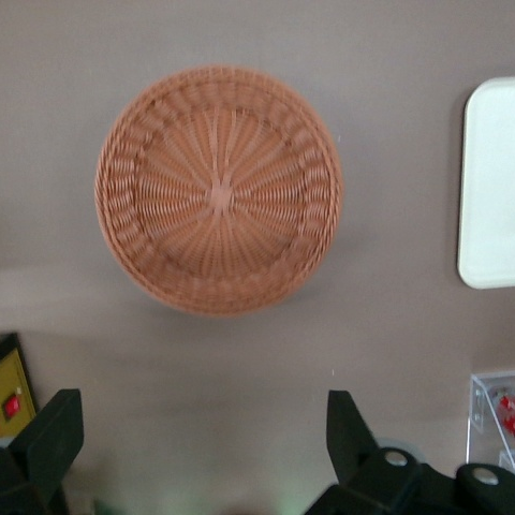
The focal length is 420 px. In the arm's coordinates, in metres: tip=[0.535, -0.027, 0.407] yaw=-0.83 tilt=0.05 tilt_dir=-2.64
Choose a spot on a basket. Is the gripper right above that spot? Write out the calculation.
Basket: pixel (220, 185)
Where the gripper would land: (231, 238)
Gap right in the picture ≈ -0.013 m
Gap up in the picture ≈ 0.070 m
Picture right, in the arm's axes = (cos(yaw), sin(yaw)) = (cos(-0.83), sin(-0.83)) = (0.675, -0.738)
Picture up, in the arm's axes = (-sin(yaw), cos(yaw)) = (0.738, 0.675)
Move = gap right × picture right + gap up × picture up = -0.013 × (0.675, -0.738) + 0.070 × (0.738, 0.675) = (0.043, 0.057) m
New position = tip + move = (0.535, -0.027) + (0.043, 0.057) = (0.578, 0.030) m
Length of the move = √(0.043² + 0.057²) = 0.071 m
Lined up (within 0.02 m)? 0.071 ≥ 0.02, so no
